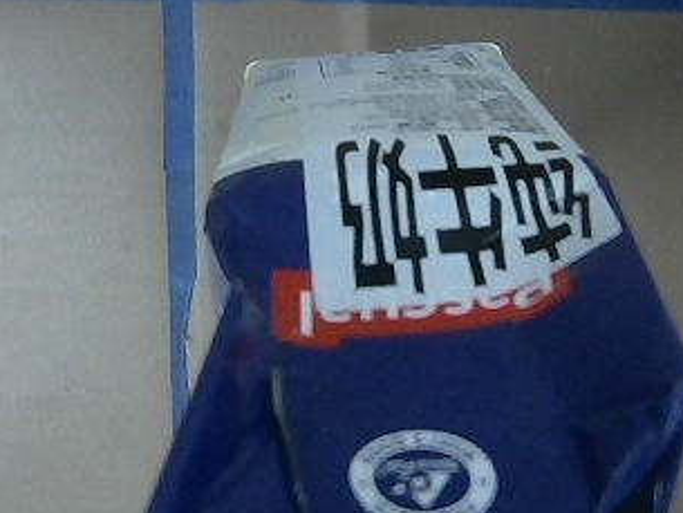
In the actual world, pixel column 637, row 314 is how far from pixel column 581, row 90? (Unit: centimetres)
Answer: ~21.5 centimetres
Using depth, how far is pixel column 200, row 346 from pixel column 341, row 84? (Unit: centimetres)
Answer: ~17.8 centimetres
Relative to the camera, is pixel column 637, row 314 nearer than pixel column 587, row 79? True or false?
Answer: true
